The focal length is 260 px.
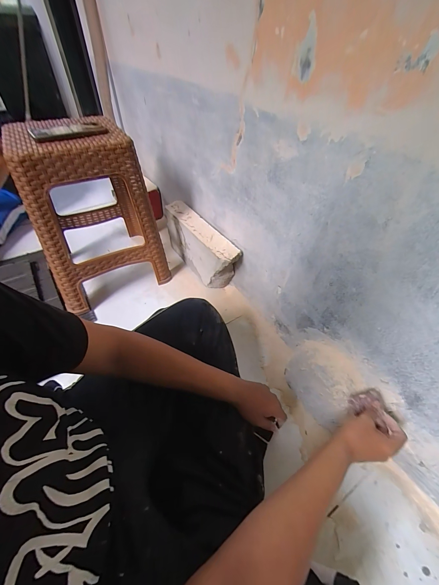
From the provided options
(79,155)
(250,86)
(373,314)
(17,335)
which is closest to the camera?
(17,335)

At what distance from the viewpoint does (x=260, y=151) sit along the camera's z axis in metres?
0.577

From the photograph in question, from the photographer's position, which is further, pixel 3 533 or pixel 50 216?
pixel 50 216

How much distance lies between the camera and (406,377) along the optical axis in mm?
464

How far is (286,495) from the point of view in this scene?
1.172 ft

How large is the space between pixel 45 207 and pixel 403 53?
0.734 meters

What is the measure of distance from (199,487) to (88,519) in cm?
19.6

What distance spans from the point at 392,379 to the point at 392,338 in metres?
0.090

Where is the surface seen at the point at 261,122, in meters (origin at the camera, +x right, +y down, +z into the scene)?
(0.088, -0.355, 0.535)

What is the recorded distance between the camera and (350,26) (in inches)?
13.10

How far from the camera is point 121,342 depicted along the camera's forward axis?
1.415 ft

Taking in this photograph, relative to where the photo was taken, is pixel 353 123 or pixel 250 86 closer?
pixel 353 123

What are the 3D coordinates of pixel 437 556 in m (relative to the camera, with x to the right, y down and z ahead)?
(0.398, 0.483, 0.469)

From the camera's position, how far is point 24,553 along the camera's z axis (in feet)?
0.692

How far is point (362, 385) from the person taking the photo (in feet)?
1.786

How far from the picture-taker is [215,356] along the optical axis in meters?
0.545

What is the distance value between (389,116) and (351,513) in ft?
2.286

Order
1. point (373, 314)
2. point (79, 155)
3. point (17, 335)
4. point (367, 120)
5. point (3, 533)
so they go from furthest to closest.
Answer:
point (79, 155), point (373, 314), point (367, 120), point (17, 335), point (3, 533)

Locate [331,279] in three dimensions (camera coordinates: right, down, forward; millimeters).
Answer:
(230, -26, 529)

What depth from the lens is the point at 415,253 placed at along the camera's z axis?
377 mm

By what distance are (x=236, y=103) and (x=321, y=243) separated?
369 millimetres

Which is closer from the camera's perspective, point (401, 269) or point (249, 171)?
point (401, 269)

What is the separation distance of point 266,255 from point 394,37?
1.445 ft
